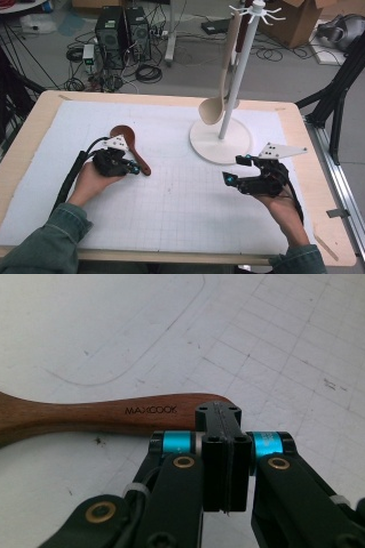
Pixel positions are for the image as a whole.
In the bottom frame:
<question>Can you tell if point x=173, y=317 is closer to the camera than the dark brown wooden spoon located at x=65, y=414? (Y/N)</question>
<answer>N</answer>
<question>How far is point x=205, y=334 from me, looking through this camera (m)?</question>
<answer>~0.169 metres</answer>
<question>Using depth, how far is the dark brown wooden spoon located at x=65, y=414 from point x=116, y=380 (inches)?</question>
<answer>~1.4 inches</answer>
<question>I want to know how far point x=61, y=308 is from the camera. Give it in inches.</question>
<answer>~6.7 inches</answer>
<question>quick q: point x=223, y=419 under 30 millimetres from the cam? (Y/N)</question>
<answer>N</answer>
